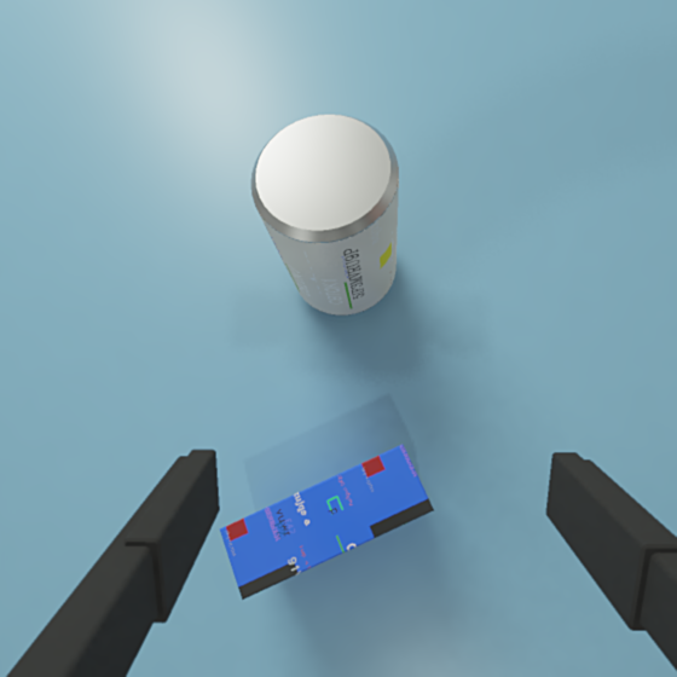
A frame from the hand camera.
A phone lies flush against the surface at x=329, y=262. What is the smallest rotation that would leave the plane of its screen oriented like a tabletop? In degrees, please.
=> 90°.
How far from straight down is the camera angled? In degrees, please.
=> 18°.
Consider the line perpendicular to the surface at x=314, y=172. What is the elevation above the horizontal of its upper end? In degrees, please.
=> 90°.
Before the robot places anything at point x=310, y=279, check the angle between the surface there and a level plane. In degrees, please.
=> 90°.
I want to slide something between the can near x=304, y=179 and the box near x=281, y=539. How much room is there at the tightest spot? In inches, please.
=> 4 inches.
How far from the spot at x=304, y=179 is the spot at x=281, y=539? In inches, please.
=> 7 inches.
